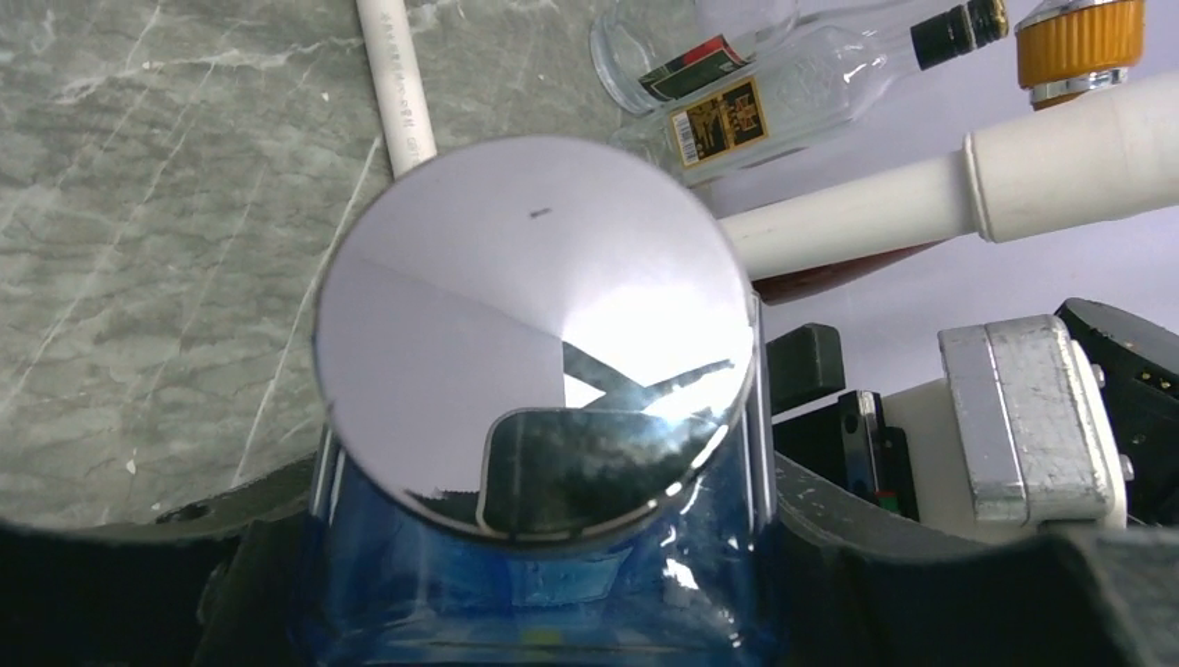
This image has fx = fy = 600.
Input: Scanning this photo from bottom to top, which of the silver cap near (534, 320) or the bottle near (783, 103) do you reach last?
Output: the bottle
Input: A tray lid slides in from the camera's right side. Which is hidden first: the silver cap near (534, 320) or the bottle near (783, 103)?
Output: the bottle
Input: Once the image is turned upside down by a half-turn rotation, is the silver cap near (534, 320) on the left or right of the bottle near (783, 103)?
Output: right
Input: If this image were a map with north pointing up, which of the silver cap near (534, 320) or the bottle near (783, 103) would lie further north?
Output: the bottle
